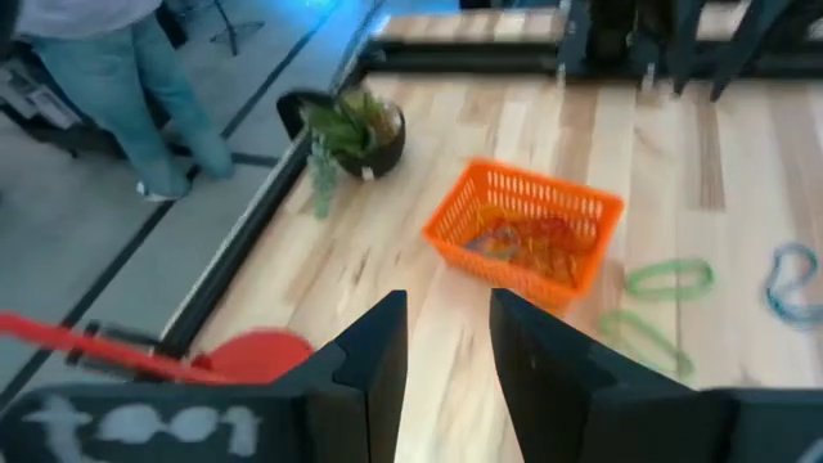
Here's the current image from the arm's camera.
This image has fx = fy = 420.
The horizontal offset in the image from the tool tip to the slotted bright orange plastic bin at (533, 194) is 11 cm right.
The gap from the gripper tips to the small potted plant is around 38 cm.
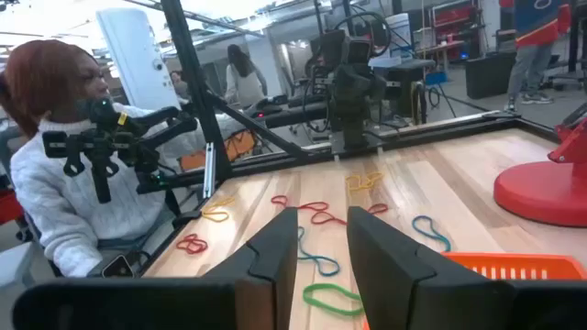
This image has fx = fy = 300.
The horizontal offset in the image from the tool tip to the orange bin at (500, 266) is 17 cm right.
